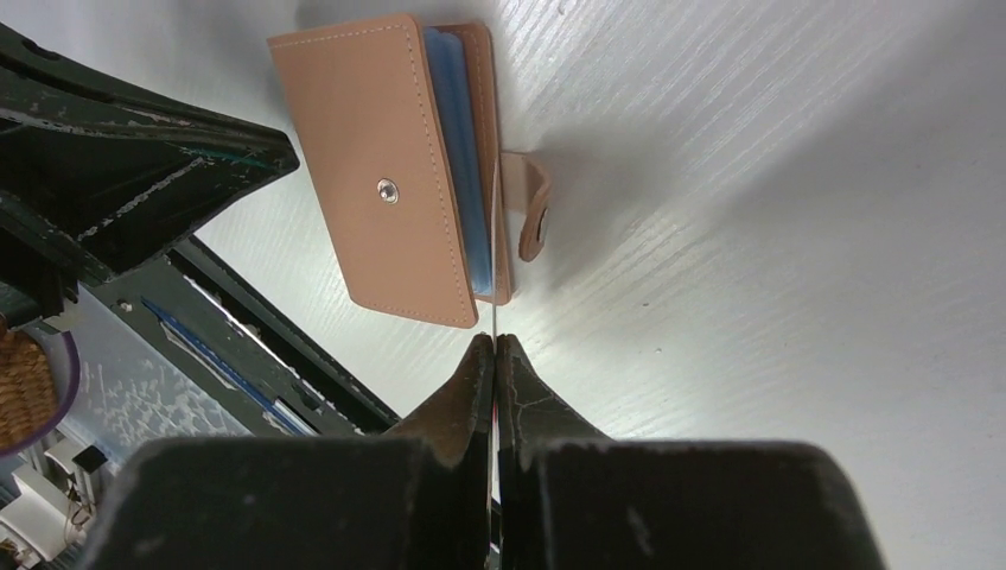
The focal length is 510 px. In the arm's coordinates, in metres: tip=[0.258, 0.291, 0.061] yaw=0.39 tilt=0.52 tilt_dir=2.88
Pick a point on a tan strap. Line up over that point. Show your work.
Tan strap: pixel (522, 171)
Where the gripper would land: (557, 258)
Offset right in the image ≈ -0.014 m
Offset up in the image ≈ 0.033 m
Image right, in the arm's axes = (cos(yaw), sin(yaw)) = (cos(0.39), sin(0.39)) = (0.925, 0.380)
Image up, in the arm's axes = (-sin(yaw), cos(yaw)) = (-0.380, 0.925)
Move = offset right * image right + offset up * image up = -0.014 * (0.925, 0.380) + 0.033 * (-0.380, 0.925) = (-0.025, 0.025) m
Target = tip + move = (0.258, 0.291) + (-0.025, 0.025) = (0.233, 0.316) m
Distance to move = sqrt((-0.025)^2 + 0.025^2) = 0.035 m
Lined up already (within 0.02 m)? 0.035 >= 0.02, so no
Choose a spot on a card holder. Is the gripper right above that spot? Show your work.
Card holder: pixel (386, 154)
Where the gripper would land: (557, 258)
Offset right in the image ≈ -0.050 m
Offset up in the image ≈ 0.041 m
Image right, in the arm's axes = (cos(yaw), sin(yaw)) = (cos(0.39), sin(0.39)) = (0.925, 0.380)
Image up, in the arm's axes = (-sin(yaw), cos(yaw)) = (-0.380, 0.925)
Move = offset right * image right + offset up * image up = -0.050 * (0.925, 0.380) + 0.041 * (-0.380, 0.925) = (-0.062, 0.019) m
Target = tip + move = (0.258, 0.291) + (-0.062, 0.019) = (0.196, 0.310) m
Distance to move = sqrt((-0.062)^2 + 0.019^2) = 0.065 m
Lined up (within 0.02 m)? 0.065 >= 0.02, so no
